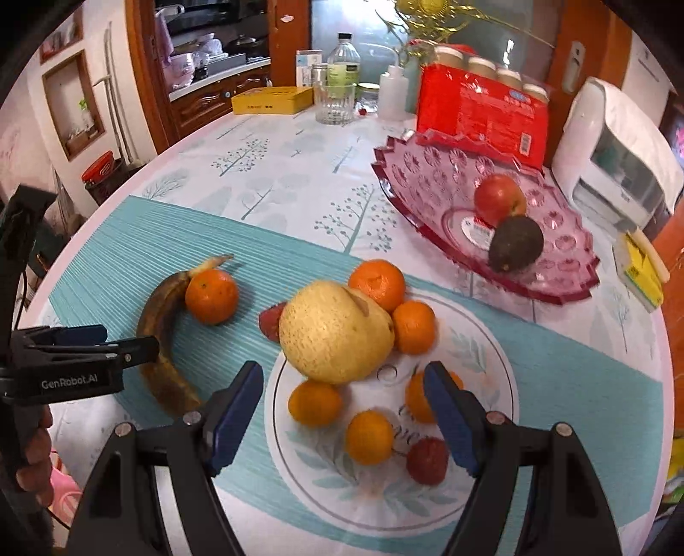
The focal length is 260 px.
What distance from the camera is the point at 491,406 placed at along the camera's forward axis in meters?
0.172

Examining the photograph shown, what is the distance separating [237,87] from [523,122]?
1610mm

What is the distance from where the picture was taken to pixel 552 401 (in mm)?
170

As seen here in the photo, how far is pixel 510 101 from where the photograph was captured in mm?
303

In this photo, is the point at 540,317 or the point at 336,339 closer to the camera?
the point at 336,339

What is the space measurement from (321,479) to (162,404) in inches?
4.88

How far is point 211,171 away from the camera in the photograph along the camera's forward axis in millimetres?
334

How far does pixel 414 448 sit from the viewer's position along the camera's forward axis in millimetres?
142

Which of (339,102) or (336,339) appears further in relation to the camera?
(339,102)

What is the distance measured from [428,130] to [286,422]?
36.2 cm

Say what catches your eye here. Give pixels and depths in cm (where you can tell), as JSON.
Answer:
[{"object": "pink bowl", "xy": [426, 179], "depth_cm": 28.7}, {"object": "red box", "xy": [478, 111], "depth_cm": 33.1}, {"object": "small red fruit", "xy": [426, 462], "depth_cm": 12.8}, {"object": "plate", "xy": [492, 356], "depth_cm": 19.6}, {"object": "dark avocado", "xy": [514, 245], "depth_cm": 20.7}, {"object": "glass", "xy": [334, 102]}]

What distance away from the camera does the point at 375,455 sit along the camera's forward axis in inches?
5.30

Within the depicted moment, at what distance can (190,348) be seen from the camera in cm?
18.9

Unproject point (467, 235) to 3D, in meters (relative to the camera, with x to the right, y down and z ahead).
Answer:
(0.141, -0.066, 0.268)

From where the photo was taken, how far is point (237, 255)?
244 mm

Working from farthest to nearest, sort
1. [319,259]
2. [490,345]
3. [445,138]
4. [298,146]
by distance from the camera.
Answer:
[298,146]
[445,138]
[319,259]
[490,345]

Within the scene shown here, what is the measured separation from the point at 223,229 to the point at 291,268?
0.101 meters

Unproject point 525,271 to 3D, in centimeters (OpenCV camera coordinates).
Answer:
(19.3, -2.4, 22.7)
